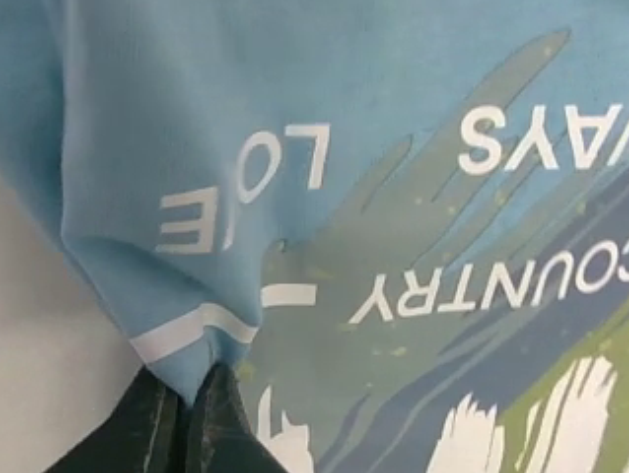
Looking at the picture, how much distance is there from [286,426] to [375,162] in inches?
2.43

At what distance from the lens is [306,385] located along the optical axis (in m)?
0.171

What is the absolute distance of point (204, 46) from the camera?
0.443ft

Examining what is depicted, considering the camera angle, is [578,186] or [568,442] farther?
[568,442]

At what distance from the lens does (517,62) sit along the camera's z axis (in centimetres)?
16.5

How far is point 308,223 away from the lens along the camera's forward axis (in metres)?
0.157

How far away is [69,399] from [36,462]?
0.021 meters

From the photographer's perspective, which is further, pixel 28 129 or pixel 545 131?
pixel 545 131

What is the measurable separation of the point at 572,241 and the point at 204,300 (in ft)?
0.298

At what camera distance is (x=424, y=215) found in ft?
0.542

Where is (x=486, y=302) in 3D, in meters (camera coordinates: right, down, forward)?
(0.038, 0.015, 0.181)

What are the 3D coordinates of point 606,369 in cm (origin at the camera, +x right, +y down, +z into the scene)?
(7.5, 3.5, 20.8)

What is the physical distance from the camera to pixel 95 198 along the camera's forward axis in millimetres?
131

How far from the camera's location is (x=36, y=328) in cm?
16.7

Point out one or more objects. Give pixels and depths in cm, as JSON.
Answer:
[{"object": "folded sky-blue cloth t-shirt", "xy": [419, 28], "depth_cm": 15.4}]

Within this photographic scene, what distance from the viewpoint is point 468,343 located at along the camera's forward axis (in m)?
0.184

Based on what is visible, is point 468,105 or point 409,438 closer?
point 468,105
